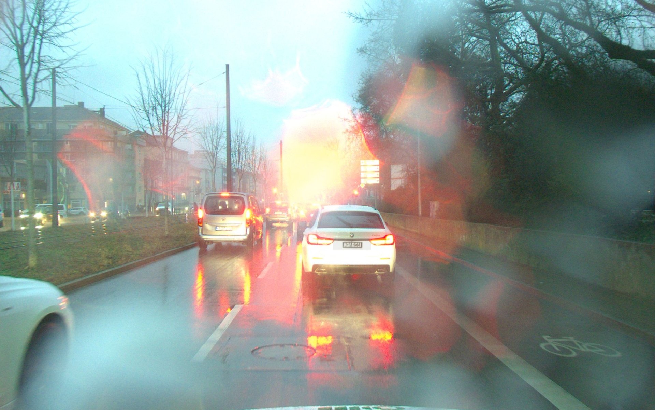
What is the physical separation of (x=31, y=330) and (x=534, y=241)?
1077 cm

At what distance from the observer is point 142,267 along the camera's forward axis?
12644mm

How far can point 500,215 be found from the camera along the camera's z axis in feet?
61.8

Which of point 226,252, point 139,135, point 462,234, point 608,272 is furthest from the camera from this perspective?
point 139,135

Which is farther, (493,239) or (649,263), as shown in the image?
(493,239)

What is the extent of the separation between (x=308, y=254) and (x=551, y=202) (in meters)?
7.96

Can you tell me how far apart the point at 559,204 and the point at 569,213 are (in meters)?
1.77

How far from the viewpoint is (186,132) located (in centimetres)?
2099

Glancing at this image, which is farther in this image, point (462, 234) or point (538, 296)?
point (462, 234)

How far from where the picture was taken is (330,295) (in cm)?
994

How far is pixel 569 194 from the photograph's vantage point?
12.9m

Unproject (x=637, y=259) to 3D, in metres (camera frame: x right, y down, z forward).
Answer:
(4.63, 0.84, 8.39)

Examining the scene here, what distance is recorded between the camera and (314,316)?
9.76 meters

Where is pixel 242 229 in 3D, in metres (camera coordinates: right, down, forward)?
(-2.86, 0.82, 17.32)

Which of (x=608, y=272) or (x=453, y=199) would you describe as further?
(x=453, y=199)

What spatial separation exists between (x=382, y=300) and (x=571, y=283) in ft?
11.8

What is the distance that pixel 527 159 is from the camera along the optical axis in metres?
14.8

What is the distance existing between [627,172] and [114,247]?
14461mm

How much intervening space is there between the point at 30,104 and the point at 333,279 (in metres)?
6.97

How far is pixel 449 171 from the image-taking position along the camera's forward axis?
23956 millimetres

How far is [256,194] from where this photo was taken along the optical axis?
1743cm

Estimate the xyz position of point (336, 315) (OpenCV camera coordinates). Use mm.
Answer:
(66, 1924, 9817)

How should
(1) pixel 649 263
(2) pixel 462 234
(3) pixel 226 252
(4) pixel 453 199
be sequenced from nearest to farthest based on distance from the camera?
1. (1) pixel 649 263
2. (3) pixel 226 252
3. (2) pixel 462 234
4. (4) pixel 453 199
